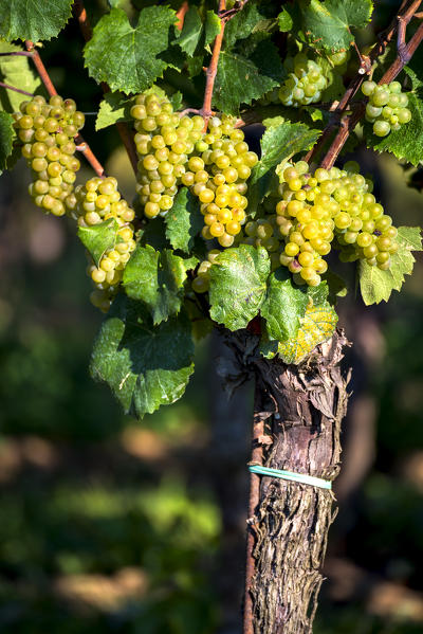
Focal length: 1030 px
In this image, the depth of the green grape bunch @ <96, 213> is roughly 100.2 cm.
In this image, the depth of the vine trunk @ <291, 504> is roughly 105.4 cm.
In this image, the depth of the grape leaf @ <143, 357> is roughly 103.5 cm.
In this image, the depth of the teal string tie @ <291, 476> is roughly 105.7 cm.
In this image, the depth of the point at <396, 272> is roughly 103.7 cm.
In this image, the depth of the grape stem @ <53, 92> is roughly 103.3 cm.
